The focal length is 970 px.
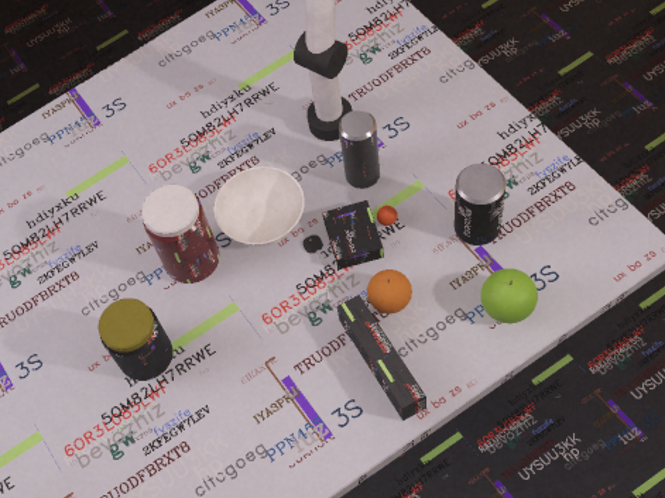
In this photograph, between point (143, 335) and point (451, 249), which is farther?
point (451, 249)

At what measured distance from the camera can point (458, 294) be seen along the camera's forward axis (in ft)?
4.605

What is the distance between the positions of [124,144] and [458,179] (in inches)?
22.36

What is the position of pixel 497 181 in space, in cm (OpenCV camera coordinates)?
(22.1, -9.1, 134.5)

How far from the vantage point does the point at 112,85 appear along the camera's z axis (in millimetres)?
1652

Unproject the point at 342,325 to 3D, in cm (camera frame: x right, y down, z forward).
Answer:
(1.4, 10.8, 139.3)

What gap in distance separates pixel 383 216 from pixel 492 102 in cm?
27.6

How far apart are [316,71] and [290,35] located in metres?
0.283

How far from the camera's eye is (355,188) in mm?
1505

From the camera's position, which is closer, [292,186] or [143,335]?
[143,335]

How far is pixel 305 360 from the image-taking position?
1.373 meters

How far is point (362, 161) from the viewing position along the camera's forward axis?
56.49 inches

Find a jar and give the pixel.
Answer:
(136, 339)

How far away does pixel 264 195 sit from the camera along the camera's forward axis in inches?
59.20

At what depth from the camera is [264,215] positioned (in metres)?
1.492

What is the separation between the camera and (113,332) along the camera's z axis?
1.291 meters

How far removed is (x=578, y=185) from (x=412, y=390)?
41.7cm

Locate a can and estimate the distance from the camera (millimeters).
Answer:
(479,203), 1335 millimeters
